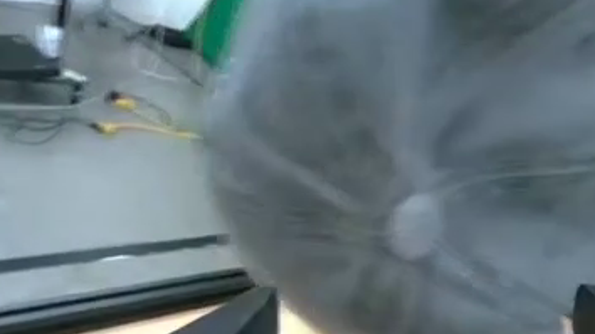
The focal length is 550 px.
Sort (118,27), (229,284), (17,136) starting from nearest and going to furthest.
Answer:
(229,284)
(17,136)
(118,27)

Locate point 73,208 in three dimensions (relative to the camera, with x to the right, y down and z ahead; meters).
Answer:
(-0.839, 0.165, 2.179)

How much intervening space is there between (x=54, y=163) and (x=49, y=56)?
91.2 centimetres

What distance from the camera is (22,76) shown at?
287.1 centimetres

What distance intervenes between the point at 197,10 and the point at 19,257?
3341 millimetres

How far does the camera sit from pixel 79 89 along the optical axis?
322.6 cm

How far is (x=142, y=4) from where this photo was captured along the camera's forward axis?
463.2cm

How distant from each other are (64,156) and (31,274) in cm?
89.1

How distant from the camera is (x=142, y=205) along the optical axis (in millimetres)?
2355

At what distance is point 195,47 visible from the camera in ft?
15.88

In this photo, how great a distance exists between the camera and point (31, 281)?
1.72 m

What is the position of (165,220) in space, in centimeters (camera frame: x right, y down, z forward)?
(-52.7, 22.4, 229.4)

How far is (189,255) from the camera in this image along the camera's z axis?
2107 mm

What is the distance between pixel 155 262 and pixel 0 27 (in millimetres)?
2044

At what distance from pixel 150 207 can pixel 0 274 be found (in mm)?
714

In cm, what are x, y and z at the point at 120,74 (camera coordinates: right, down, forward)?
(-115.3, -60.1, 385.8)

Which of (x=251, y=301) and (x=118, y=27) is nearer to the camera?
(x=251, y=301)

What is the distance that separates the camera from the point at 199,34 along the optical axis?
4778 millimetres

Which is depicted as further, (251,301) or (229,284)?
(229,284)

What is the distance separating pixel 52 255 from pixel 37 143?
884 mm

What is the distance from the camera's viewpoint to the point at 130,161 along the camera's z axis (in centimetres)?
271.9

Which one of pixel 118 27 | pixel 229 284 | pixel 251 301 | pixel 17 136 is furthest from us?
pixel 118 27
